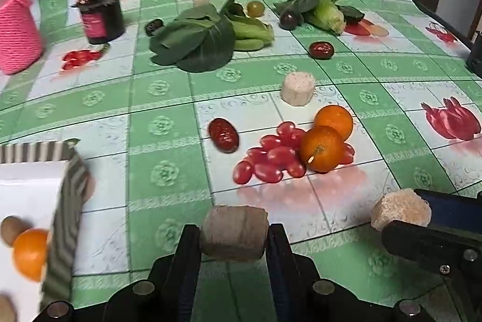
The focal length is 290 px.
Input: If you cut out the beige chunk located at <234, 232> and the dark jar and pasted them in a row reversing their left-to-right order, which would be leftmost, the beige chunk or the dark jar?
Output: the beige chunk
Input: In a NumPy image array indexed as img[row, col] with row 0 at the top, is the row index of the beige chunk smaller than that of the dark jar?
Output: no
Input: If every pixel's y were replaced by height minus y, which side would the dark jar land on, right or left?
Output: left
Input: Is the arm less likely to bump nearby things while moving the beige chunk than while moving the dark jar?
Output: yes
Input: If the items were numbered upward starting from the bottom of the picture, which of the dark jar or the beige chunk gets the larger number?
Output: the dark jar
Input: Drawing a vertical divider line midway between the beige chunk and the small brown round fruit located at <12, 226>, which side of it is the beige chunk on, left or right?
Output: right
